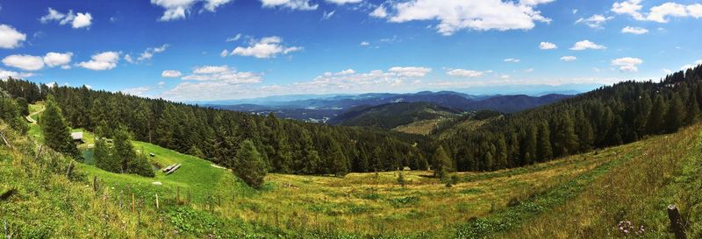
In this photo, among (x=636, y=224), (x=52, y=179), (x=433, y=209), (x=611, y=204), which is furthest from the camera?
(x=433, y=209)

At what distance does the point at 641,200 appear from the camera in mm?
10492

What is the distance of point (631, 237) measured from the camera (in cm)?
871

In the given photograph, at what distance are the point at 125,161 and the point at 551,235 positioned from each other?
5034 centimetres

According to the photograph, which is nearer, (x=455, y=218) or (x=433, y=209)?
(x=455, y=218)

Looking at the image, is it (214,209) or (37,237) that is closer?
(37,237)

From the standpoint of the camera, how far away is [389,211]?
3294cm

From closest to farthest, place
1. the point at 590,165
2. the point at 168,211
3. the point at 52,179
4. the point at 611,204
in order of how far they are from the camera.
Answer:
1. the point at 611,204
2. the point at 52,179
3. the point at 168,211
4. the point at 590,165

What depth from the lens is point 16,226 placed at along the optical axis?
10102mm

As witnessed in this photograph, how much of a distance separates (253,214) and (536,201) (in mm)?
20636

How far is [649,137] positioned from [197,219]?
89910mm

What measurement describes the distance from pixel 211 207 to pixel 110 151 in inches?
1336

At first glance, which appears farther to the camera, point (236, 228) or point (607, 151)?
point (607, 151)

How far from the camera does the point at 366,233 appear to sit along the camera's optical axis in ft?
76.2

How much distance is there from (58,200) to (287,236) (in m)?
11.5

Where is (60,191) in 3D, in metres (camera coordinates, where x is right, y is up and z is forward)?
(-13.15, -3.25, 15.16)

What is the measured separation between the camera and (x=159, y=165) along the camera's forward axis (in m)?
59.0

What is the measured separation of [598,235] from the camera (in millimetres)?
9656

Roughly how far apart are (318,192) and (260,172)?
29.8 feet

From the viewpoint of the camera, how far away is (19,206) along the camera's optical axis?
1160 centimetres

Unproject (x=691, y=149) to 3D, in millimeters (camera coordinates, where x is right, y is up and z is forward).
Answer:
(13184, -1154, 12961)

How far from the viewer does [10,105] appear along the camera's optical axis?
218 ft

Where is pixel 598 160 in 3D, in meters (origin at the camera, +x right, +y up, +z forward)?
(32.98, -5.51, 44.75)
